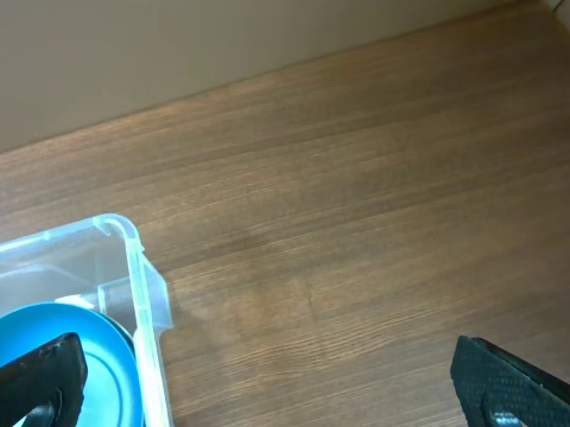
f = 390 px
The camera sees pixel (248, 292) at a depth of 0.431m.
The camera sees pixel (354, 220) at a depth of 0.460m.
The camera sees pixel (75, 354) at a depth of 0.089m.
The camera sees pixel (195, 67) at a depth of 0.494m.
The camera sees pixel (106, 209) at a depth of 0.473m.
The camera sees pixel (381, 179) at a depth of 0.479m.
